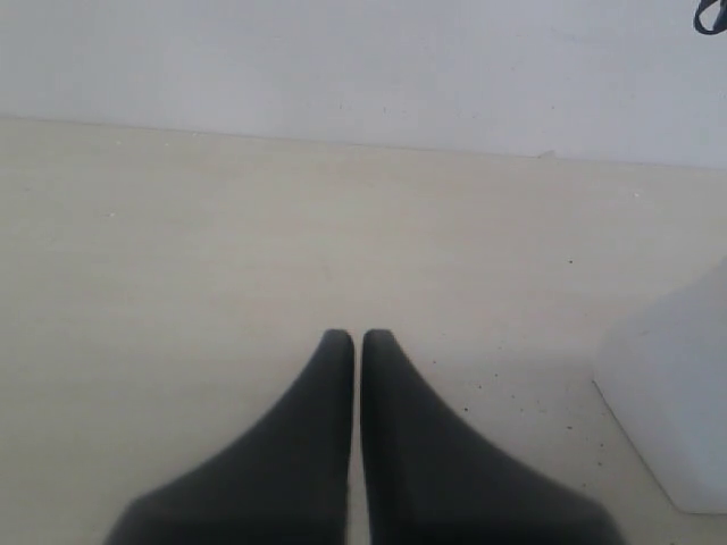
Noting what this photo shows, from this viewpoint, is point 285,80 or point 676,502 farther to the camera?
point 285,80

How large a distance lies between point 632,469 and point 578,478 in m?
0.04

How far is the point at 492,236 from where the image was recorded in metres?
0.55

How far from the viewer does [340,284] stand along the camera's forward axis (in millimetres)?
454

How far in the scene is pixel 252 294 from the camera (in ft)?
1.41

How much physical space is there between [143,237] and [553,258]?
37.1 cm

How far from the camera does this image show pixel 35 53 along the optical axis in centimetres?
58.3

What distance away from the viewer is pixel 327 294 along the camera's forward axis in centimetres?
44.1

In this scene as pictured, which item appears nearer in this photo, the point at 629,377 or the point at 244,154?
the point at 629,377

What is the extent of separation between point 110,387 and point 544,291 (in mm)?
344

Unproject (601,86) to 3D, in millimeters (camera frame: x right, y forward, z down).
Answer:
(294, 689, -196)

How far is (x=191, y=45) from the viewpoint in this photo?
597mm

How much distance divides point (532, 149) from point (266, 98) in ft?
1.14

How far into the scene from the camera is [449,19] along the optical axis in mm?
615

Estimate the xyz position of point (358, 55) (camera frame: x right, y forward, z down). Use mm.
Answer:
(-3, 625, -214)

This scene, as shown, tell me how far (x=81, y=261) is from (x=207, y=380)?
6.44 inches

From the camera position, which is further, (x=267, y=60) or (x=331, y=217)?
(x=267, y=60)

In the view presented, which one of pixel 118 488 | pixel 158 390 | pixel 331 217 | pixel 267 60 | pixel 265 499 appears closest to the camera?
pixel 265 499

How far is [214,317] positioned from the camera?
1.324 feet

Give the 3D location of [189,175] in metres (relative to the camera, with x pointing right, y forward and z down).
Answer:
(-0.177, 0.578, -0.074)

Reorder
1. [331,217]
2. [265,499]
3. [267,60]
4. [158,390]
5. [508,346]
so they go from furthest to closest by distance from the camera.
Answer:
[267,60], [331,217], [508,346], [158,390], [265,499]

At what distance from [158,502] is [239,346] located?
0.34 m

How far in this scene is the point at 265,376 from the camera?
1.190 ft
